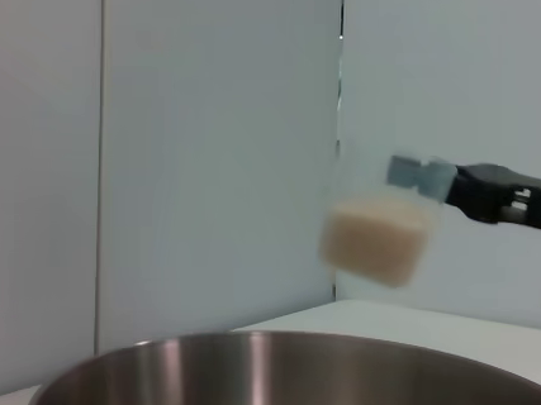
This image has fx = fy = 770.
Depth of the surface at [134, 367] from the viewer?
It's roughly 0.376 meters from the lens.
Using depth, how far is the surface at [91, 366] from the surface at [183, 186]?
Just about 0.389 meters.
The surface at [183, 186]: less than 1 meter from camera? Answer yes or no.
yes
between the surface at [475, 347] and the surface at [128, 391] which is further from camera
That's the surface at [475, 347].
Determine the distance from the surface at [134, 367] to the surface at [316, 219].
Just about 0.568 meters.
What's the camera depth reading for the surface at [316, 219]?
Looks like 0.927 meters.
